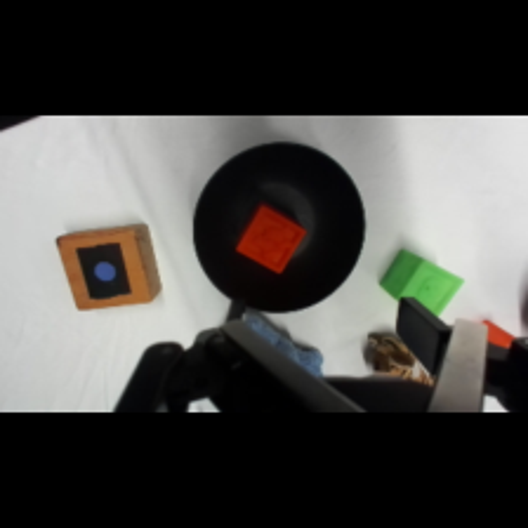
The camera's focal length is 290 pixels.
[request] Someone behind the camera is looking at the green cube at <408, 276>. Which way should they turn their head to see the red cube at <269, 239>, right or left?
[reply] Left
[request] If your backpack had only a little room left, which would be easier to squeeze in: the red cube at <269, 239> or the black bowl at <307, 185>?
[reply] The red cube
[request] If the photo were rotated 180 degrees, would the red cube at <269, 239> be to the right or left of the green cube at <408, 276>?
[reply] Right
